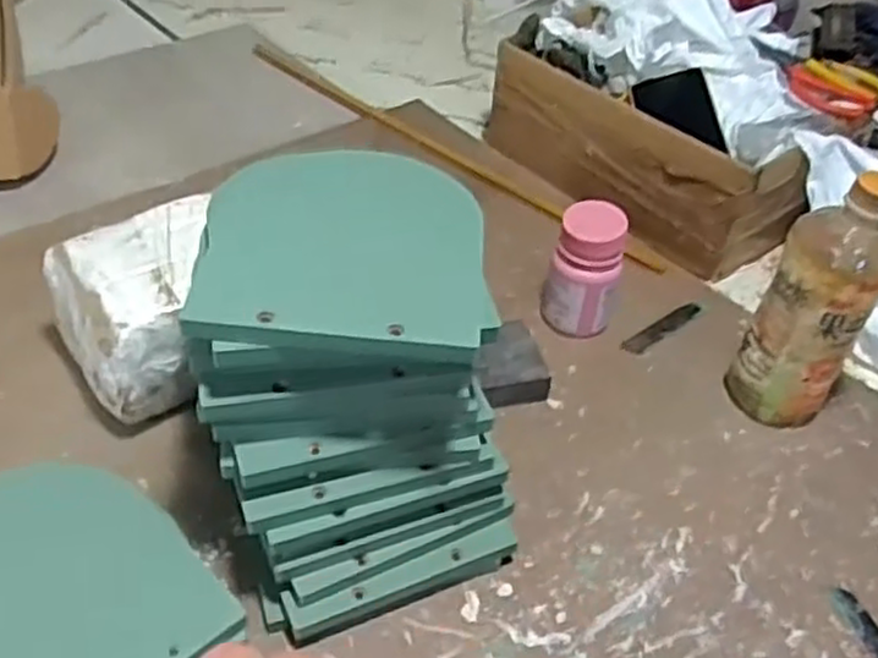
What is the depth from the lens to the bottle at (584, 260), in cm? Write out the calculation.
Opposite edges: (601, 200), (568, 336)
Actual size parallel to the image plane: about 11.4 cm
Apparent size = sqrt((601 - 568)^2 + (336 - 200)^2) = 140 px
Focal length: about 870 px
Distance from the camera = focal length * actual size / apparent size = 870 * 11.4 / 140 = 70.8 cm
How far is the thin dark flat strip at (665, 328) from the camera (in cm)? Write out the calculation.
Opposite edges: (625, 351), (699, 305)
Actual size parallel to the image plane: about 7.5 cm
Apparent size = sqrt((699 - 625)^2 + (351 - 305)^2) = 87 px
Distance from the camera = focal length * actual size / apparent size = 870 * 7.5 / 87 = 75.0 cm
